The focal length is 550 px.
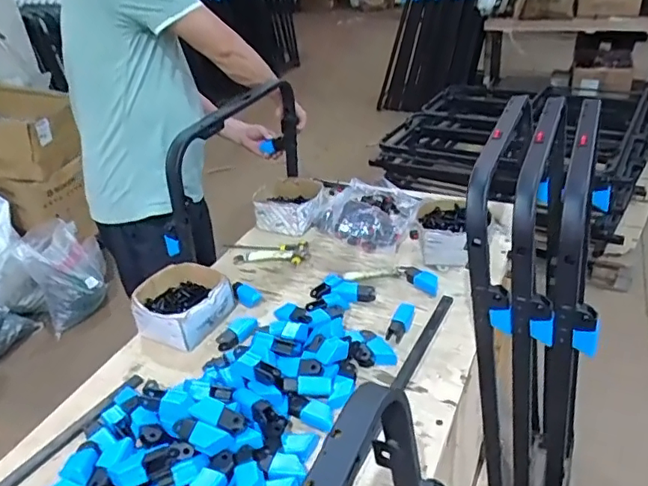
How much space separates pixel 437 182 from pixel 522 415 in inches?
64.88

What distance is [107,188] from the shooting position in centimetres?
137.6

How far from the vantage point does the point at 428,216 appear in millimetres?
1249

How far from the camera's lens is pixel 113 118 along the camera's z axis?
130.2 centimetres

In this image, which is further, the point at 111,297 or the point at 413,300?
the point at 111,297

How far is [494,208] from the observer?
132.7 centimetres

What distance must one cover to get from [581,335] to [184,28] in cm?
118.6

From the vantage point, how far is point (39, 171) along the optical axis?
8.566 ft

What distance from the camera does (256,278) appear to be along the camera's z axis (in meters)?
1.21

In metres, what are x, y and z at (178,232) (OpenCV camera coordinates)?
(-0.305, -0.021, 1.160)

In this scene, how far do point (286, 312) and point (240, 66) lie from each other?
715 mm

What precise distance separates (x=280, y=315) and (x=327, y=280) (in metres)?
0.13

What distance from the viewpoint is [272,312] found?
1055 mm

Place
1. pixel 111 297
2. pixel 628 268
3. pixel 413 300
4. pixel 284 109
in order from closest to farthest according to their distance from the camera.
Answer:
1. pixel 413 300
2. pixel 284 109
3. pixel 628 268
4. pixel 111 297

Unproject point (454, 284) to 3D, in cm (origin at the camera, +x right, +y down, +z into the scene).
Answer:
(25.7, 8.2, 109.0)

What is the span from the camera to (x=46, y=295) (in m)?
2.36

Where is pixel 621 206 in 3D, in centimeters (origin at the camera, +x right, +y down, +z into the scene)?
(108.2, -13.2, 201.4)

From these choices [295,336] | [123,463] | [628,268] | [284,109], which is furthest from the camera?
[628,268]

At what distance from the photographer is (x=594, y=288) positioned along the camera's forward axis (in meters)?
2.14

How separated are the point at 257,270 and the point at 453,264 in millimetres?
425

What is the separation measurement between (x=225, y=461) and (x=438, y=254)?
23.99 inches

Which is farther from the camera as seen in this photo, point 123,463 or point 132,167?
point 132,167

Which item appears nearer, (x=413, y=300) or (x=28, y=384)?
(x=413, y=300)
